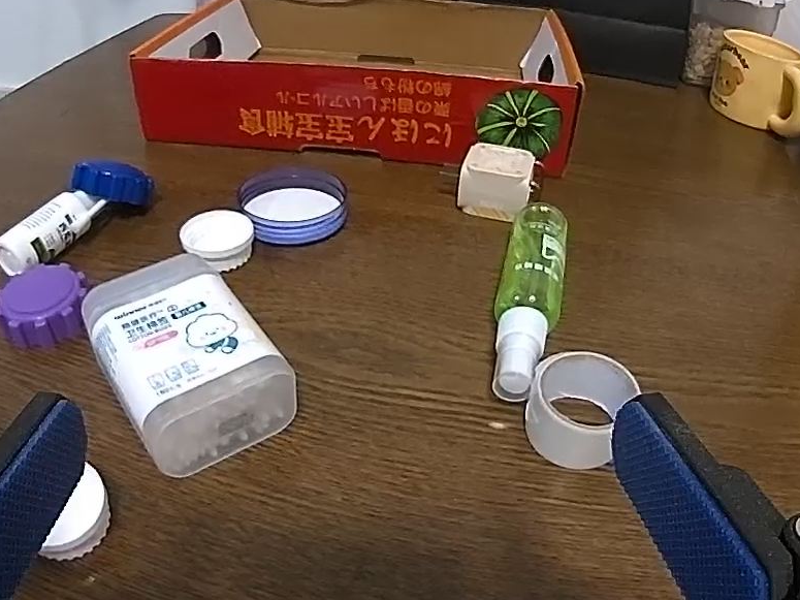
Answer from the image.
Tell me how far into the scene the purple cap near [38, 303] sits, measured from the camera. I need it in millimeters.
290 mm.
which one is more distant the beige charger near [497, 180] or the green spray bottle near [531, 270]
The beige charger.
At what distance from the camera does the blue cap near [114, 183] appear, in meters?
0.365 m.
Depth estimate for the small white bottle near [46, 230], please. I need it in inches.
13.2 in.
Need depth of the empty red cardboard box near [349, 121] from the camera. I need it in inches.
17.3 in.
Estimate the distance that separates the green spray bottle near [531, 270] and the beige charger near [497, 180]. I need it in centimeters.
9.2 cm.
